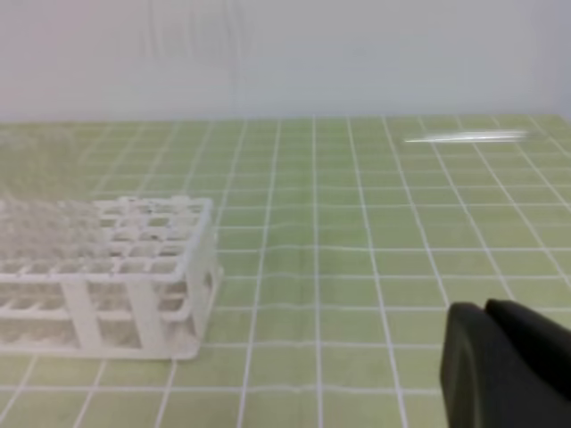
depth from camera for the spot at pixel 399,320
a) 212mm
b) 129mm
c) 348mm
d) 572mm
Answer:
c) 348mm
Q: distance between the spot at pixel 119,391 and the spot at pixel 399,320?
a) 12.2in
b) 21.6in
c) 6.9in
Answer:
c) 6.9in
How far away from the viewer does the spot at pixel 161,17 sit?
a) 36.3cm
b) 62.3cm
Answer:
b) 62.3cm
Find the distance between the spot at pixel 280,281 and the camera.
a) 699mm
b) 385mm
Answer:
b) 385mm
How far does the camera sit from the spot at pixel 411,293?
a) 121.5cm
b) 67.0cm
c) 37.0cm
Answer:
c) 37.0cm
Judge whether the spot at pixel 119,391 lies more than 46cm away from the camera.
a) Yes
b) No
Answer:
b) No
